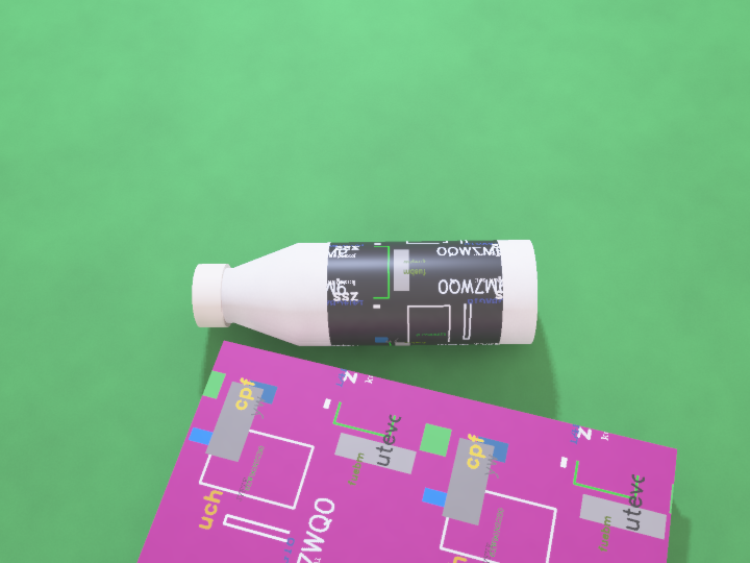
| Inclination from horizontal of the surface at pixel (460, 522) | 0 deg |
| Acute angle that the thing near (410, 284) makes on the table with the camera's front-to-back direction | 85 deg |
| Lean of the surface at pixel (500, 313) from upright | 40 deg |
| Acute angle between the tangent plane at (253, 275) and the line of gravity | 69 deg |
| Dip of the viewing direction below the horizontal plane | 61 deg |
